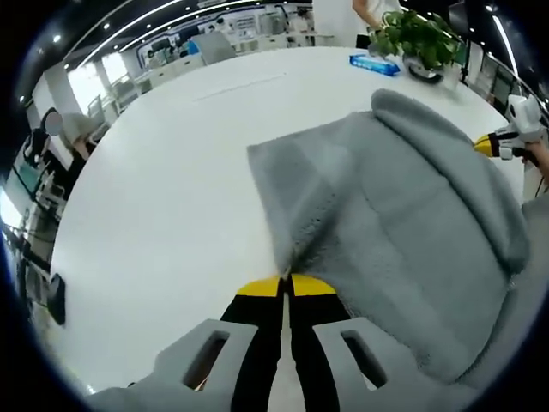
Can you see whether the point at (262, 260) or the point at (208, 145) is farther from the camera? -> point at (208, 145)
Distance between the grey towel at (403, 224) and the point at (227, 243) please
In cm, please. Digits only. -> 15.2
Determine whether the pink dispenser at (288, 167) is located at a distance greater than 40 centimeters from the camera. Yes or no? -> Not found.
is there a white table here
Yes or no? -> Yes.
